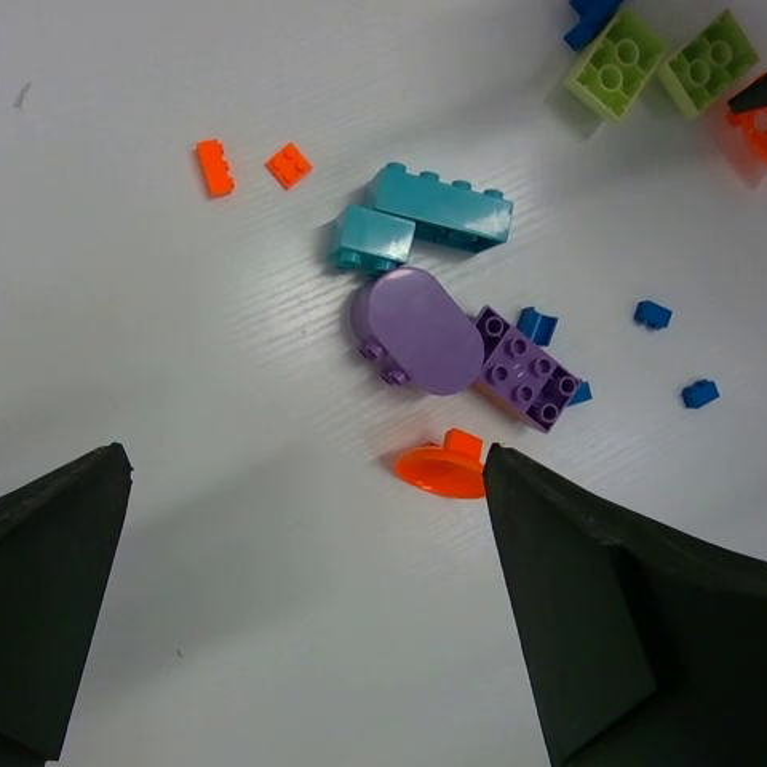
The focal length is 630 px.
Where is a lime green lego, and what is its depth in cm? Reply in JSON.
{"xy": [619, 63], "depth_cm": 30.3}
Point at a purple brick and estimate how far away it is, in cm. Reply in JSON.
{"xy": [534, 387], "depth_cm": 30.2}
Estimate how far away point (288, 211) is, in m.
0.295
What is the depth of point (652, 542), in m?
0.086
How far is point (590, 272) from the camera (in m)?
0.327
